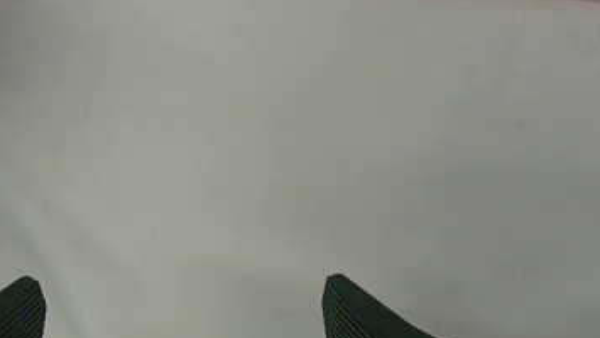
Query: Identify whether the pink cloth at <409, 43> is left or right of the gripper in the image.
Result: right
Query: Determine the axial distance between the fingertips and the pink cloth at <409, 43>. Answer in inches.
Result: about 4.8 inches
